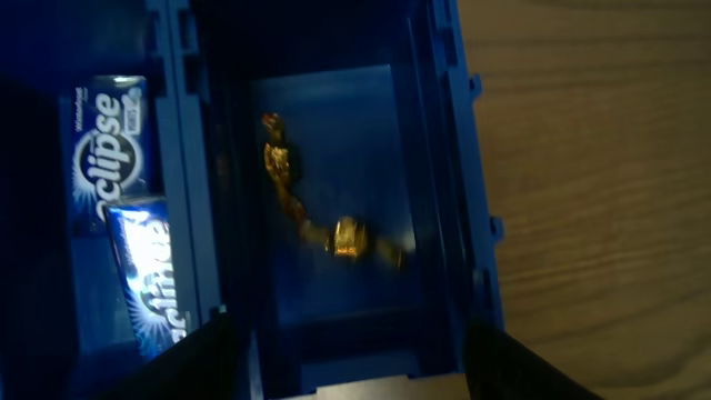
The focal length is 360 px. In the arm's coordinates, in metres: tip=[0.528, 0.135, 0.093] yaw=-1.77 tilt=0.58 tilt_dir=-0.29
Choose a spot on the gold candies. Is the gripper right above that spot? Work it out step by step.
Gold candies: pixel (349, 238)
Where the gripper would land: (343, 274)
Gap right in the image ≈ 0.002 m
Gap up in the image ≈ 0.020 m
Image right, in the arm's axes = (cos(yaw), sin(yaw)) = (cos(-1.77), sin(-1.77)) = (-0.198, -0.980)
Image up, in the arm's axes = (-sin(yaw), cos(yaw)) = (0.980, -0.198)
Move = gap right · image right + gap up · image up = 0.002 · (-0.198, -0.980) + 0.020 · (0.980, -0.198) = (0.019, -0.006) m
Target = tip + move = (0.528, 0.135) + (0.019, -0.006) = (0.547, 0.129) m
Distance to move = √(0.019² + (-0.006)²) = 0.01992 m
Lined up (within 0.02 m)? 0.01992 < 0.02, so yes
